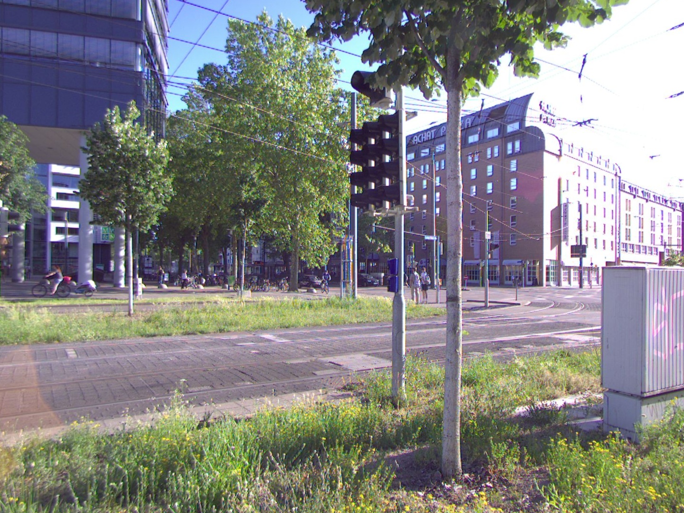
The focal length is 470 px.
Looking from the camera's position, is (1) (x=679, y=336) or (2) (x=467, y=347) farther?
(2) (x=467, y=347)

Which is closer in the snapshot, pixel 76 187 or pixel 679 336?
pixel 679 336

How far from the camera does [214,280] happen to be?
49.3 m

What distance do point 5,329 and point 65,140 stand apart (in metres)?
26.6

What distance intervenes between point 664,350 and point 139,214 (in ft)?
45.0

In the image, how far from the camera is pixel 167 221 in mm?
60583

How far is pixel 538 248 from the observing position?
227 feet

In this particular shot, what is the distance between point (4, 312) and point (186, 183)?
29826 mm

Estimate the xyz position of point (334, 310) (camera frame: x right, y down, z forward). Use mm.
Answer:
(-270, 1944, 17612)

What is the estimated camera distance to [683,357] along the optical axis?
4.42m

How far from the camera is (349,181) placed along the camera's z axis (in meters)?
6.07

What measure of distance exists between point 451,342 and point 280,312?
715 cm

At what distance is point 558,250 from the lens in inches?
2862

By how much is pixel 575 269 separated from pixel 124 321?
78409 mm

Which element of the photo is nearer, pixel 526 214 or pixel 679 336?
pixel 679 336

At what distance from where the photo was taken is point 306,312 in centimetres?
1668

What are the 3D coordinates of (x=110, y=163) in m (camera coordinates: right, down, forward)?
(-6.91, -2.66, 13.99)

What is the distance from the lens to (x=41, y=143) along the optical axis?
33.7 metres

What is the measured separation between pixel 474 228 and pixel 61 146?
56716mm

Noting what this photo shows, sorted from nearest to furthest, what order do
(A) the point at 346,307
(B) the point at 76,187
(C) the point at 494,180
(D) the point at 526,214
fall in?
(B) the point at 76,187 < (A) the point at 346,307 < (D) the point at 526,214 < (C) the point at 494,180

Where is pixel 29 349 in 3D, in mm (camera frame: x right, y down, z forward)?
(-6013, 1727, 8955)

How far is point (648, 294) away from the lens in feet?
13.4

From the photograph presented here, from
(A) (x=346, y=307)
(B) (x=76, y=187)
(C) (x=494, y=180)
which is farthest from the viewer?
(C) (x=494, y=180)
